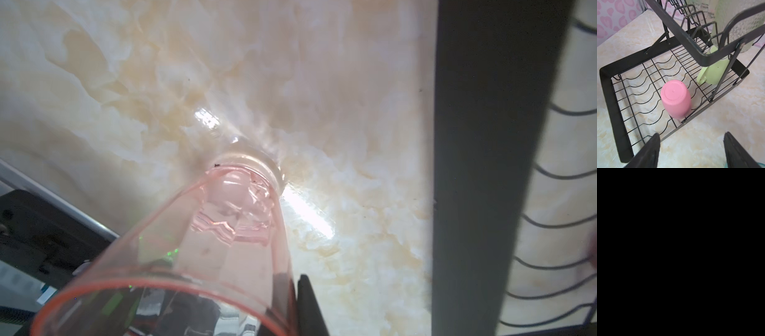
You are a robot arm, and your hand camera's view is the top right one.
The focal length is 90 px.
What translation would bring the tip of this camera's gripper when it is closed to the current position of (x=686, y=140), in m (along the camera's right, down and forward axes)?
(0.008, 0.106, 0.183)

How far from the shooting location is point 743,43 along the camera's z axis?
0.340 ft

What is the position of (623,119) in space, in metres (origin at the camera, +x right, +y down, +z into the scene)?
(-0.173, 0.100, 0.306)

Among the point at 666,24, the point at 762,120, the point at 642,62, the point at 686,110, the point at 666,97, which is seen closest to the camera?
the point at 666,24

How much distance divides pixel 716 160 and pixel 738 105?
0.565 ft

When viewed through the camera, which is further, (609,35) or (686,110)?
(609,35)

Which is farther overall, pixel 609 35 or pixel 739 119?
pixel 609 35

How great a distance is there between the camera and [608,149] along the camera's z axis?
0.964 ft

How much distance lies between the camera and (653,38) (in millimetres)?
502

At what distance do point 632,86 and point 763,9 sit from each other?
0.399 metres

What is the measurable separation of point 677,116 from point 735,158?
20.3 centimetres

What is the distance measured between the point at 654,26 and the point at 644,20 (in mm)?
85

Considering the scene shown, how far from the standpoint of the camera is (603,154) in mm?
290

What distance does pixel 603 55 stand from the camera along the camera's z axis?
1.566 feet

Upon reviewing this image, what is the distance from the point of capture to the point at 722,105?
0.308 metres

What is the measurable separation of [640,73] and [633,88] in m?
0.065

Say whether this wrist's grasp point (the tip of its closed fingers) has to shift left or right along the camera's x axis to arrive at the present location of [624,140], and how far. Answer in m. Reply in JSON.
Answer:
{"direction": "left", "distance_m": 0.156}

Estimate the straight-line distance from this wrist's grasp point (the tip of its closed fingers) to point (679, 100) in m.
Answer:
0.110

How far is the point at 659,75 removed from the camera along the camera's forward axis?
1.277 ft

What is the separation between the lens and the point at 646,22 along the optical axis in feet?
1.888

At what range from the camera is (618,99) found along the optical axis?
36.3cm

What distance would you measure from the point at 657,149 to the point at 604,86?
0.312m

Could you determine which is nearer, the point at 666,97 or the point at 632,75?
the point at 666,97

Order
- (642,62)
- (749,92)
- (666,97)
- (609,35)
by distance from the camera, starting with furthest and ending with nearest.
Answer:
(609,35), (642,62), (749,92), (666,97)

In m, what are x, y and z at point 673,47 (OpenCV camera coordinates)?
(-0.033, -0.150, 0.423)

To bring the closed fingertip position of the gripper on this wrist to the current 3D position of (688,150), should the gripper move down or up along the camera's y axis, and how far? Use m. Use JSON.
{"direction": "down", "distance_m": 0.125}

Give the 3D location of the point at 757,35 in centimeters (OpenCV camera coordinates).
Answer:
(9.8, -5.9, 11.1)
